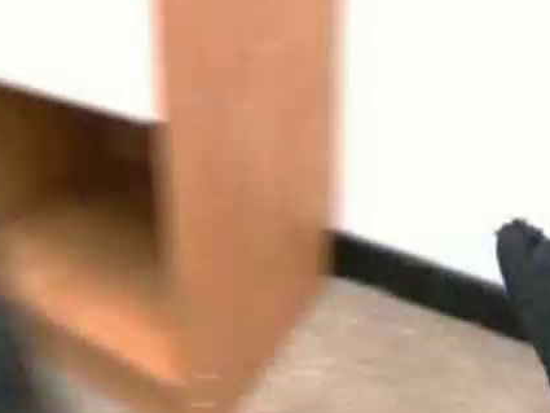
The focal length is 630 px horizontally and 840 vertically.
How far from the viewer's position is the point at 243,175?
0.631 m

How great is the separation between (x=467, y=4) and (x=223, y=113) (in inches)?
11.13

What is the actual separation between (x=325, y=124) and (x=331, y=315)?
184mm

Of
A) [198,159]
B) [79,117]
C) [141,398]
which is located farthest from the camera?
[79,117]

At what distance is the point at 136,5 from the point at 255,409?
367 millimetres

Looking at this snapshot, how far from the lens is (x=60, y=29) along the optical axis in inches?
20.64

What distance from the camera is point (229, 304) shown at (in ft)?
2.124

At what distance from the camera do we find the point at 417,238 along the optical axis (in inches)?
31.98

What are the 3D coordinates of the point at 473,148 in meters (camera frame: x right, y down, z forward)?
(0.216, -0.048, 0.736)

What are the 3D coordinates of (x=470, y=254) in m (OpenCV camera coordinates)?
(0.228, 0.044, 0.784)

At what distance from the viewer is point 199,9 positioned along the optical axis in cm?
52.5

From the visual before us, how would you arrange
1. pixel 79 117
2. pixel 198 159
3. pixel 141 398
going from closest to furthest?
pixel 198 159 → pixel 141 398 → pixel 79 117

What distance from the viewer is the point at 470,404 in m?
0.704

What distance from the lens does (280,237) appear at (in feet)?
2.366

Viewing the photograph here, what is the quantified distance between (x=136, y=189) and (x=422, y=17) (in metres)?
0.432

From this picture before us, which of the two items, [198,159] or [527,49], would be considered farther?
[527,49]

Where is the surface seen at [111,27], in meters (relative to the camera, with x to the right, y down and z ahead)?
(-0.132, -0.108, 0.498)

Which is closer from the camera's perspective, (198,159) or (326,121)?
(198,159)

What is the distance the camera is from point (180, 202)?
1.792 feet

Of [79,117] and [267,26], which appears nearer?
[267,26]

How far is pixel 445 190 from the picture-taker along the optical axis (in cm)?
77.2

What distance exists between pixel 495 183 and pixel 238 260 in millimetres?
300

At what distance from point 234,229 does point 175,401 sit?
0.481 feet
